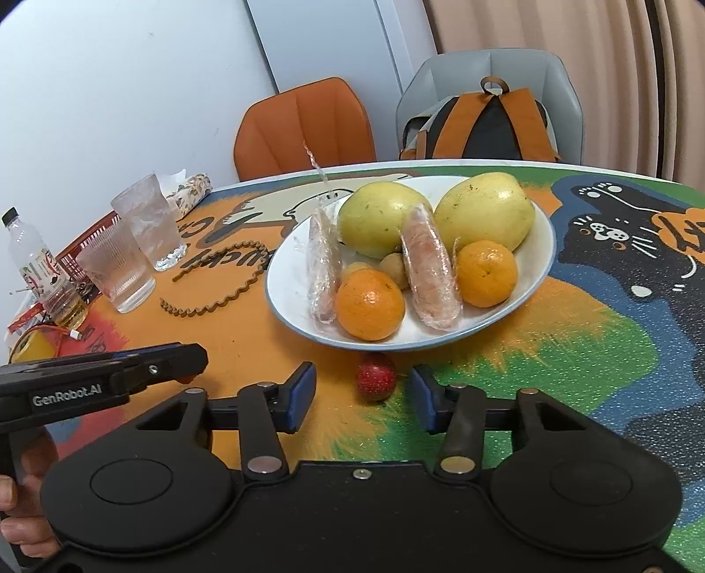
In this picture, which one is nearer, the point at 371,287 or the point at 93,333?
the point at 371,287

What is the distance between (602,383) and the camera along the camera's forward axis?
0.14 meters

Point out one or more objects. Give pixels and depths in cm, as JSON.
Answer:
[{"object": "white bowl", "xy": [536, 282], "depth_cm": 15.7}]

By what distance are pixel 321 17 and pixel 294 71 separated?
240 millimetres

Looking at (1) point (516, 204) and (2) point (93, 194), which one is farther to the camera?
(2) point (93, 194)

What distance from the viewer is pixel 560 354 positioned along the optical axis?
0.535ft

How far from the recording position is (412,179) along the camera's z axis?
30.1 cm

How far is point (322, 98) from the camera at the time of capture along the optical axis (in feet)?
3.13

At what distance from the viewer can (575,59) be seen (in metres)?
0.86

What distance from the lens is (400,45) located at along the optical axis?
816 mm

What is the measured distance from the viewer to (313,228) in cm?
23.8

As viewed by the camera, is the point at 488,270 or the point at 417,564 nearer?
the point at 417,564

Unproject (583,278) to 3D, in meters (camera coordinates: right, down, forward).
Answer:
(0.161, -0.009, 0.201)

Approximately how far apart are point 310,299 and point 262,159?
39.39 inches

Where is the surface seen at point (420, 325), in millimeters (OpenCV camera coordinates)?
(35, 21, 193)

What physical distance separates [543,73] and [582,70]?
27.96 inches

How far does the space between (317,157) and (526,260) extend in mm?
993

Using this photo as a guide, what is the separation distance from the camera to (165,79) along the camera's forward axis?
2.337 feet
